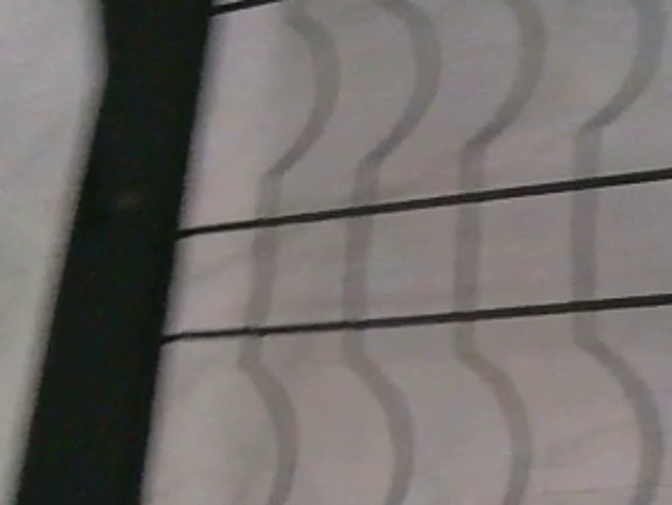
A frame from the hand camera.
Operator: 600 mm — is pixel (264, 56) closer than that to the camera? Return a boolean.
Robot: true
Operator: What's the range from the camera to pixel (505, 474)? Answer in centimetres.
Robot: 25.8 cm
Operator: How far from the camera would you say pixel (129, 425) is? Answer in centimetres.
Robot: 27.5 cm
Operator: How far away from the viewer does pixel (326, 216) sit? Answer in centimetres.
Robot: 32.2 cm
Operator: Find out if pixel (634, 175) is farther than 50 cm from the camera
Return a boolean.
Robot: false
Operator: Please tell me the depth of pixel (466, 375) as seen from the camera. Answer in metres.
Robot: 0.276 m
